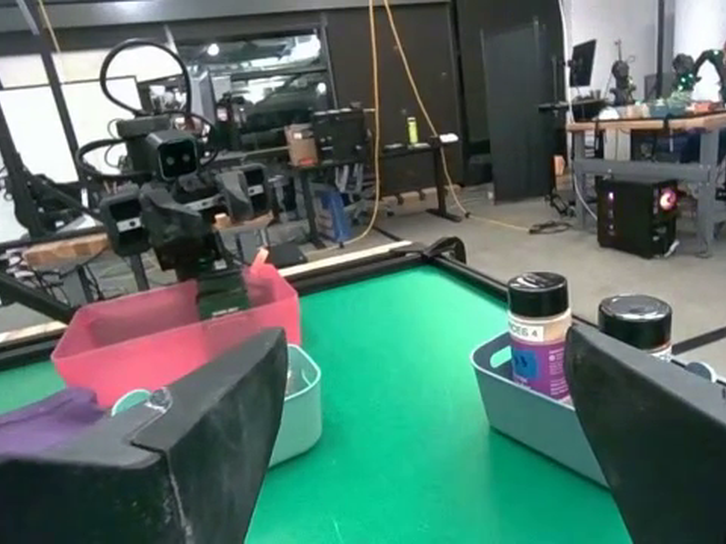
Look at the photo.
<question>What is the true 3D distance from the spot at pixel 439,210 to the spot at pixel 610,100 (cm)?</question>
<answer>Roughly 203 cm.</answer>
<question>What is the true 3D distance from the spot at pixel 607,37 to the spot at pixel 626,80 (cm)?</question>
<answer>Roughly 92 cm.</answer>
<question>What is the true 3D distance from the spot at pixel 484,387 to the spot at pixel 463,289 (cm)?</question>
<answer>Roughly 33 cm.</answer>
<question>Judging by depth only, is the spot at pixel 626,80 nearer to the viewer than the spot at pixel 463,289?</question>
<answer>Nope.</answer>
